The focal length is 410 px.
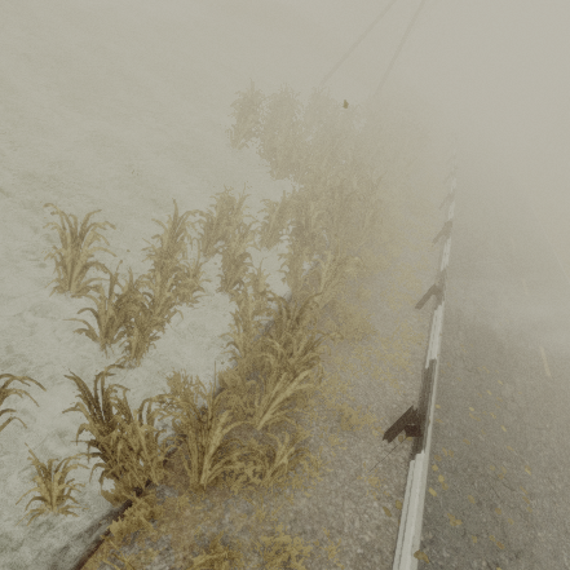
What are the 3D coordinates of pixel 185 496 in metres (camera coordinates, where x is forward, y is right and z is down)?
(5.26, -1.25, 2.71)

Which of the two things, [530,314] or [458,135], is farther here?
[458,135]

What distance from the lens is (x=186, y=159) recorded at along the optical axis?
13.5 m

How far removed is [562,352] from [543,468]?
6.36m

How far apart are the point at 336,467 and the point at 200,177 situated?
9.59 meters

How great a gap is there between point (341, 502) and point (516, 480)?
3.93 m

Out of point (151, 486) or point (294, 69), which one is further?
point (294, 69)

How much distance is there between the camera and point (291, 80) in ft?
90.6

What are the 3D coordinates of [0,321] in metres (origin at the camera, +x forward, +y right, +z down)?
(6.85, -4.31, 0.58)

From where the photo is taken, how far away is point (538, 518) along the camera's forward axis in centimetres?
679

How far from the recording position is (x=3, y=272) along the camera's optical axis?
759 cm

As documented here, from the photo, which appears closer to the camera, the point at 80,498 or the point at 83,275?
the point at 80,498

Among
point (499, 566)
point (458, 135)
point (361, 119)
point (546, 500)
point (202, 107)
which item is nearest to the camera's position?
point (499, 566)

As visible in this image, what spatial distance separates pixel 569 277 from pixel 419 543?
2067 centimetres

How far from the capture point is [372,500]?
20.1 ft

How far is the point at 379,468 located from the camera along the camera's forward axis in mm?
6661

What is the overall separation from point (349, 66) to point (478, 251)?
31143mm

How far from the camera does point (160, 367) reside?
7.29 m

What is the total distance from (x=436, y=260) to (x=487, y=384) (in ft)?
19.8

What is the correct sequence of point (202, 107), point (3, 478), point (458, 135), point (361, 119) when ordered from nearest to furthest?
1. point (3, 478)
2. point (202, 107)
3. point (361, 119)
4. point (458, 135)

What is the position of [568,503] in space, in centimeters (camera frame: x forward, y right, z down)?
(738, 563, 434)

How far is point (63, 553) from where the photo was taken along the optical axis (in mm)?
4675
